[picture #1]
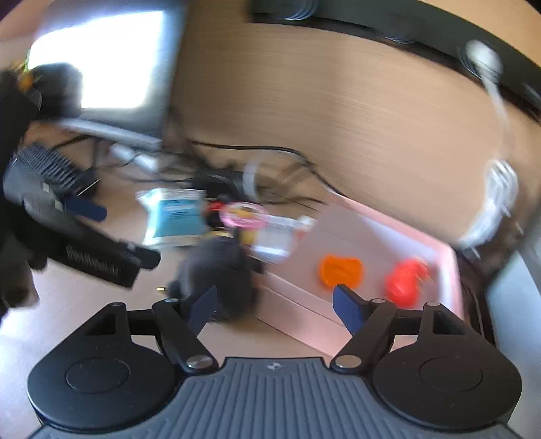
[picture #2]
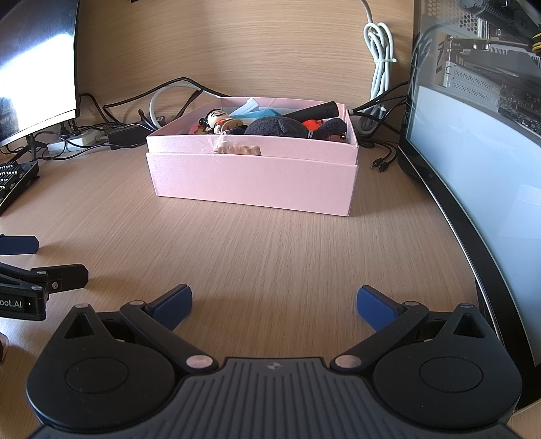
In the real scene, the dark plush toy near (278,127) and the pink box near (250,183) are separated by five centimetres, point to point.
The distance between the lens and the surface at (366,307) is twelve centimetres.
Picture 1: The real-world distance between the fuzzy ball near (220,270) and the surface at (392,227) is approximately twenty-three centimetres.
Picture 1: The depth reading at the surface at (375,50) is twenty-six centimetres.
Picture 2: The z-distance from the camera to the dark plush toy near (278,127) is twenty centimetres.
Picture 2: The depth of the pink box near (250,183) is twenty-one centimetres.
